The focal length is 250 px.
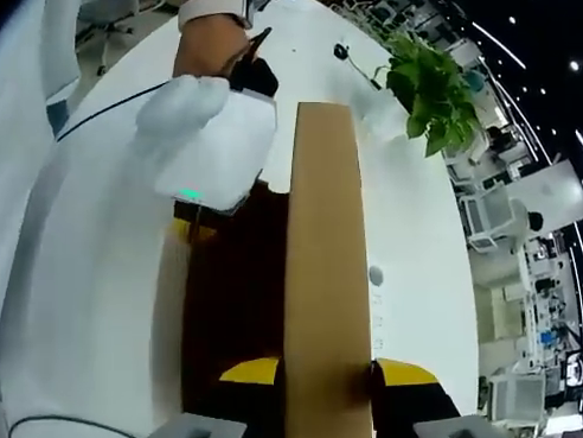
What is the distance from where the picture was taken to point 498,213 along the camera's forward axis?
1857 mm

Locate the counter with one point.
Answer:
[101, 316]

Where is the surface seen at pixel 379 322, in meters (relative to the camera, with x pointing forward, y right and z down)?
(0.410, 0.160, 0.187)

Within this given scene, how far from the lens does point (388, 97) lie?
577 mm

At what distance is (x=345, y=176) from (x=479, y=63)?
7156 mm

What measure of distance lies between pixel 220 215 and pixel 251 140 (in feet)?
0.42

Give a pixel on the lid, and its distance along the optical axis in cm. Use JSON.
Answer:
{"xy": [326, 316], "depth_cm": 10.4}

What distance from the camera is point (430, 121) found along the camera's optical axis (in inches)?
21.10

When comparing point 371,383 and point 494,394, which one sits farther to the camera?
point 494,394

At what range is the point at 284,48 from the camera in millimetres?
617

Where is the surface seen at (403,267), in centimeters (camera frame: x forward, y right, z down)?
(50.7, 24.7, 10.4)

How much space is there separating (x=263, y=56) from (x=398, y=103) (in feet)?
1.20

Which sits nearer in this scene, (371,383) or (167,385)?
(371,383)

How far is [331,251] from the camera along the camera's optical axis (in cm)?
11.8

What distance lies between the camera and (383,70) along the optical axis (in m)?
1.05

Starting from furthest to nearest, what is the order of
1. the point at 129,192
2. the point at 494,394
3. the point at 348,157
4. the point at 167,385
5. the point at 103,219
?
1. the point at 494,394
2. the point at 129,192
3. the point at 103,219
4. the point at 167,385
5. the point at 348,157

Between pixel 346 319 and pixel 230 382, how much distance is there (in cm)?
5.7

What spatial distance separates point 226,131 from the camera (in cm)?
12.9

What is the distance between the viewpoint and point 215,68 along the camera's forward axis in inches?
5.93
